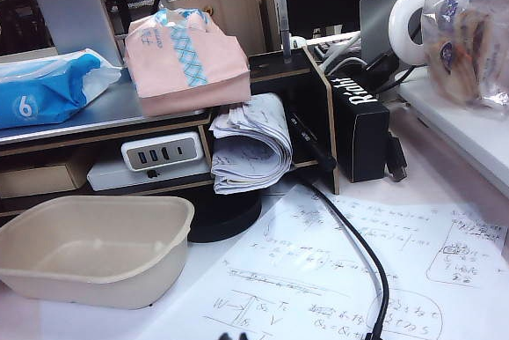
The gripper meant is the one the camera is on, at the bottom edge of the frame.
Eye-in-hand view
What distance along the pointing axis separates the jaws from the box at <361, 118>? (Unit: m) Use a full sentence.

The box at <361, 118> lies ahead of the gripper tips, along the gripper axis, by 0.325 meters.

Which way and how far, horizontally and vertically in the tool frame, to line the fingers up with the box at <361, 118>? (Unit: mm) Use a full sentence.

To center the box at <361, 118> on the tool axis, the gripper moves 92 millimeters to the right and 77 millimeters down.

